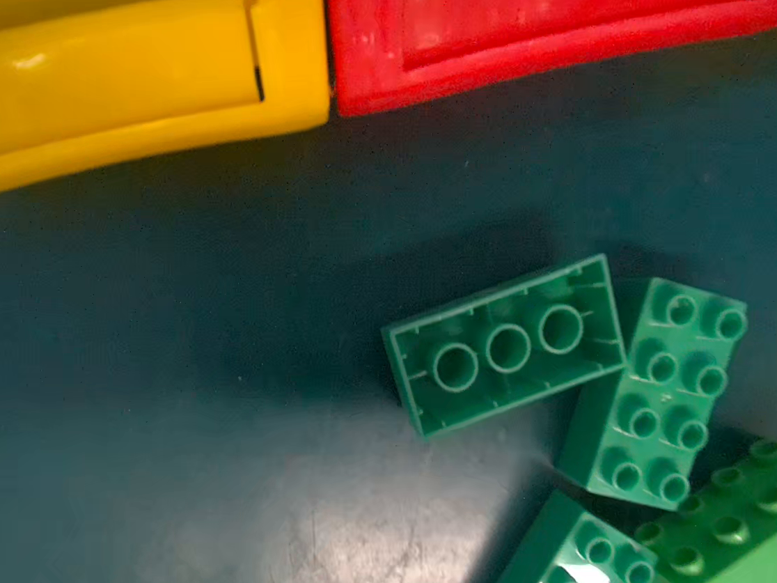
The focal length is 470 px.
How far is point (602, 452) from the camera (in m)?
0.15
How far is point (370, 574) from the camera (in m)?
0.17
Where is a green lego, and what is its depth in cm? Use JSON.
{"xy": [577, 570], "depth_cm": 15.4}
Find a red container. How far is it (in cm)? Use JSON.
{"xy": [475, 10], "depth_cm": 10.0}
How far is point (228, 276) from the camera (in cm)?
14.9
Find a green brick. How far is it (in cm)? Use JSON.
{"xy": [526, 340], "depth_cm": 13.5}
